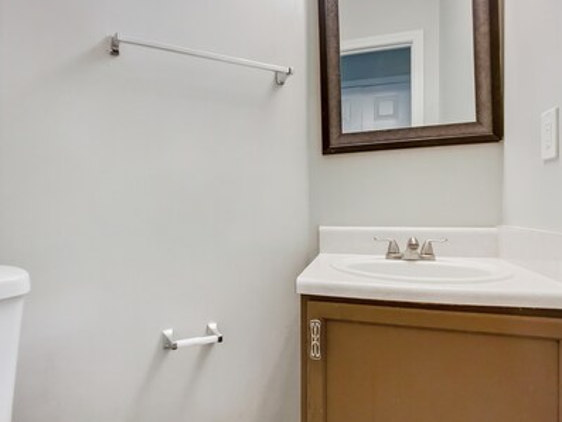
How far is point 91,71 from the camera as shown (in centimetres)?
101

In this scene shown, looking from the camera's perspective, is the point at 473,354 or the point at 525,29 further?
the point at 525,29

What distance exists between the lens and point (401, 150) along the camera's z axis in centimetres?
144

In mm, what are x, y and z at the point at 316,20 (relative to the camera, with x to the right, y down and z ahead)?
(121, -728, 1521)

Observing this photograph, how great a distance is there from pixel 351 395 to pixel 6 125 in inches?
42.7

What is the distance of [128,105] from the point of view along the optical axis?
1063 millimetres

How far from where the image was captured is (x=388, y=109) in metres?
1.44

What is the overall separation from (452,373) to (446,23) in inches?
46.2

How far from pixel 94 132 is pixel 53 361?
641mm

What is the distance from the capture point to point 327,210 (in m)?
1.49

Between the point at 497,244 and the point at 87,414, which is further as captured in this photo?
the point at 497,244

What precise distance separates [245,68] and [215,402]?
114 cm

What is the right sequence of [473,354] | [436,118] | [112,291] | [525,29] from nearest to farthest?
1. [473,354]
2. [112,291]
3. [525,29]
4. [436,118]

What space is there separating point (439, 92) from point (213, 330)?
1.14m

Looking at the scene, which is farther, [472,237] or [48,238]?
[472,237]

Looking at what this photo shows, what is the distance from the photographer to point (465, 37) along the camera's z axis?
1402 mm

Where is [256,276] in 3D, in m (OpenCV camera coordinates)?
(-0.09, 0.24, 1.30)

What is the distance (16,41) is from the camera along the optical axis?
0.90m

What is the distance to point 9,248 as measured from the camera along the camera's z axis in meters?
0.86

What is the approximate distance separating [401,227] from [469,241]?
219 mm

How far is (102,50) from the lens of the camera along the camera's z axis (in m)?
1.03

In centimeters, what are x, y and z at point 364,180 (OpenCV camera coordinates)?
(30, -11, 147)

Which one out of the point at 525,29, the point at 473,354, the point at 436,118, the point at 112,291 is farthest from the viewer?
the point at 436,118
